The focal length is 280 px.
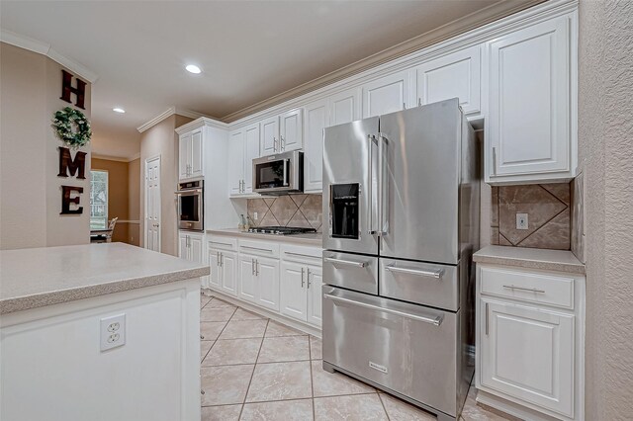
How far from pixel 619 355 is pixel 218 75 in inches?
151

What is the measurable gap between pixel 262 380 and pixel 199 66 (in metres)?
3.22

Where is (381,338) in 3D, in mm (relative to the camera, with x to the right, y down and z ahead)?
(415, 821, 1790)

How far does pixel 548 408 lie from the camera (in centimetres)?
145

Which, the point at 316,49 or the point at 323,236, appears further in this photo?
the point at 316,49

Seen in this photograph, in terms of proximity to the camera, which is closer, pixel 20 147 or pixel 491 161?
pixel 491 161

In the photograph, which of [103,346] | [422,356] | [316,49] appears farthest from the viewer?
[316,49]

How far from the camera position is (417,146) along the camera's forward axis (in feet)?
5.48

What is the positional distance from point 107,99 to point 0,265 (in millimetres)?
3990

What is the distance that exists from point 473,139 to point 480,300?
1.07 m

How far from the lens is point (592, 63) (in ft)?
3.43

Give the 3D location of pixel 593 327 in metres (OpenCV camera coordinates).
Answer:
(1.03, 0.44, 1.04)

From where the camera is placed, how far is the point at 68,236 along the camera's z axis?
3.22 meters

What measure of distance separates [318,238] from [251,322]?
1259mm

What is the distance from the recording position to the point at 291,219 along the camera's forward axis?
3.69 metres

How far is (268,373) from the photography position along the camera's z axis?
2.07 metres

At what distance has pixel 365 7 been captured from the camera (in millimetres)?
2186

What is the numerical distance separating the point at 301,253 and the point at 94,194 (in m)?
8.52

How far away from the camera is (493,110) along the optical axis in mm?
1859

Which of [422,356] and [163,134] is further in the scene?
[163,134]

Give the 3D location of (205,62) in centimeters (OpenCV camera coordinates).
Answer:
(-122, -163, 307)

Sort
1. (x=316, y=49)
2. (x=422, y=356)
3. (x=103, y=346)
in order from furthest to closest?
(x=316, y=49), (x=422, y=356), (x=103, y=346)

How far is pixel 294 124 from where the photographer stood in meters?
3.16
